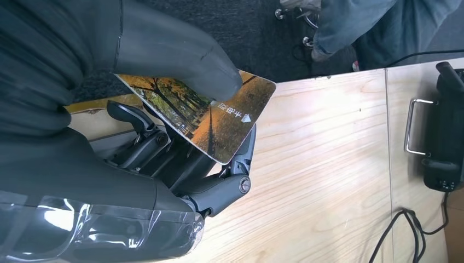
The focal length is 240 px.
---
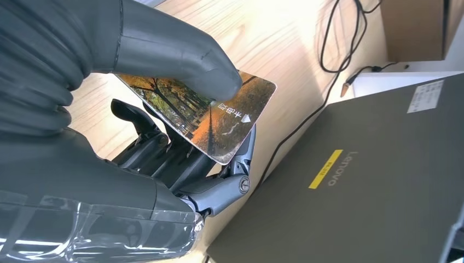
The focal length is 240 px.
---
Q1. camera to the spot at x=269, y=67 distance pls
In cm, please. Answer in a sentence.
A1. Its depth is about 35.6 cm.

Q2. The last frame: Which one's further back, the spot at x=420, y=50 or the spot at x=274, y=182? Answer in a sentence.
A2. That's the spot at x=420, y=50.

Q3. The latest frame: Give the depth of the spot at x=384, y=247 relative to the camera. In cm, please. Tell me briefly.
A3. About 18.0 cm from the camera.

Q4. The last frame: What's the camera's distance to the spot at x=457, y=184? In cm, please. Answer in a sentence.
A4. It's about 18.2 cm away.

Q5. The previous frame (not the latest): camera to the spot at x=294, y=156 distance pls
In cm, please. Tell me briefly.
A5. Estimated at 26.2 cm.

